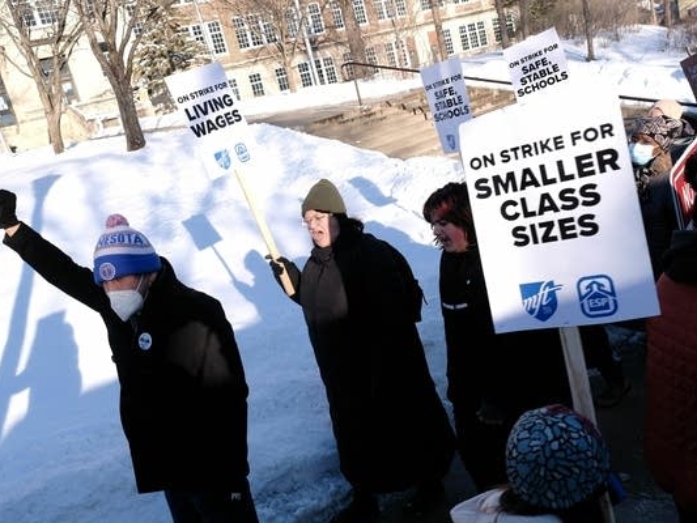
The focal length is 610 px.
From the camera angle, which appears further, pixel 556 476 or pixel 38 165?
pixel 38 165

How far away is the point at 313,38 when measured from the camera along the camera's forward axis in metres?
40.8

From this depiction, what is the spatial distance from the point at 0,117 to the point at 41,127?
2.11 m

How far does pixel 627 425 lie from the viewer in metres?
3.87

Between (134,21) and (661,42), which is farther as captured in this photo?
(661,42)

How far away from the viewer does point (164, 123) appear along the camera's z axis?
26627 mm

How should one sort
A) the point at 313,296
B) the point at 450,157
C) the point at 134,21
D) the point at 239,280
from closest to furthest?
1. the point at 313,296
2. the point at 239,280
3. the point at 450,157
4. the point at 134,21

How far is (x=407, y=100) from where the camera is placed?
1670 cm

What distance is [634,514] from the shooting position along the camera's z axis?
3168 mm

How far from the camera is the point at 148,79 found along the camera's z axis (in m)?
31.8

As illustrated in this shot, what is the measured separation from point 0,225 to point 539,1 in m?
40.6

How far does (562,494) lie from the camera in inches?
55.9

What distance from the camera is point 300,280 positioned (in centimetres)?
391

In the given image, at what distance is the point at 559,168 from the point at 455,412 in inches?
62.2

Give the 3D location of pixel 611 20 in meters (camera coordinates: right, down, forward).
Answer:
(13.40, -12.30, 31.05)

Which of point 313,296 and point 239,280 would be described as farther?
point 239,280

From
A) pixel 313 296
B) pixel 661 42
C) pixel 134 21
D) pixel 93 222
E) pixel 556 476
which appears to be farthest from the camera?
pixel 661 42

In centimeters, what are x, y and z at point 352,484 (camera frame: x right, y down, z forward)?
(2, 128, 352)

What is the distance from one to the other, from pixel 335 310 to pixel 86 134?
92.4 ft

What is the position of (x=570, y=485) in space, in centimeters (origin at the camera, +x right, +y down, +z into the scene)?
(52, 52, 141)

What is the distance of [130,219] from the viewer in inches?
411

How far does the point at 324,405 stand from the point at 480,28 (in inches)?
1906

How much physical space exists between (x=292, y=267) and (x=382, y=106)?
13.2m
